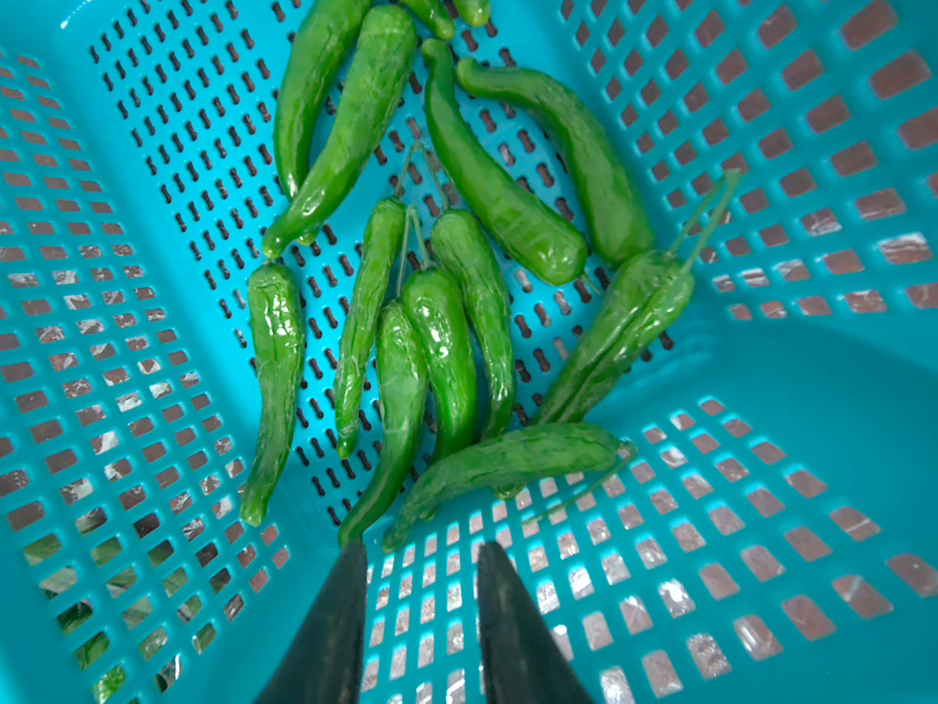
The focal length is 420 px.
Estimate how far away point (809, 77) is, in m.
0.092
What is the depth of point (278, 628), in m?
0.159
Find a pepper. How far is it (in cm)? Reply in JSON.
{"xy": [531, 232], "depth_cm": 15.2}
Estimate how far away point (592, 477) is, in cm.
14.7
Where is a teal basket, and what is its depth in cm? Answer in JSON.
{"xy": [801, 554], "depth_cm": 9.6}
